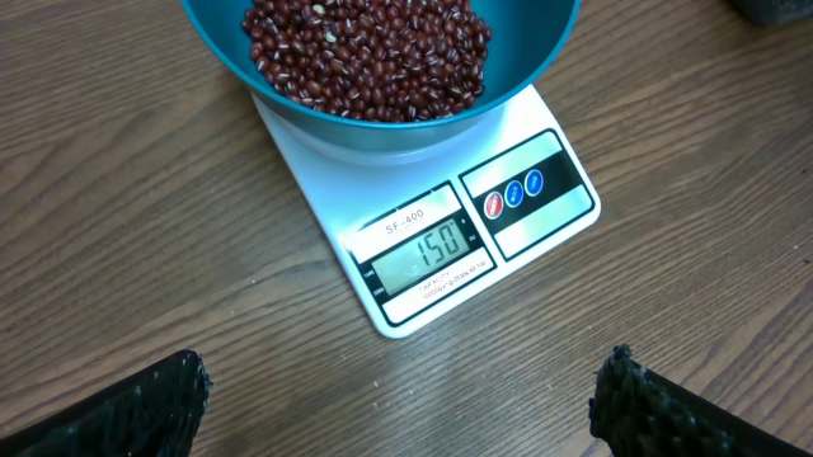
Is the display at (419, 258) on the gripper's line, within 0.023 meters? no
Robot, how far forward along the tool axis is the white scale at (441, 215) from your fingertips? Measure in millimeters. 137
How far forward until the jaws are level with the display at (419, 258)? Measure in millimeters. 123
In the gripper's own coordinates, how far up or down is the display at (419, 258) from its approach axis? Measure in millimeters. 39 down
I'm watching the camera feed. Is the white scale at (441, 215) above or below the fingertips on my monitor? above
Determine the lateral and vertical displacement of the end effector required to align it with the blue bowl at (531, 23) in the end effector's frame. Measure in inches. 2.4 to the right, 2.9 up
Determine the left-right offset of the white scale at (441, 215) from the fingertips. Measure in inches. 0.7 to the right
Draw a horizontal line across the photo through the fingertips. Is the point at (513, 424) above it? no
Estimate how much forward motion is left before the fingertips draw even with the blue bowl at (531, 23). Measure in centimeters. 15.6
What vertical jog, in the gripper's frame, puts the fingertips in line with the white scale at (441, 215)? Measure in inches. 0.8 down
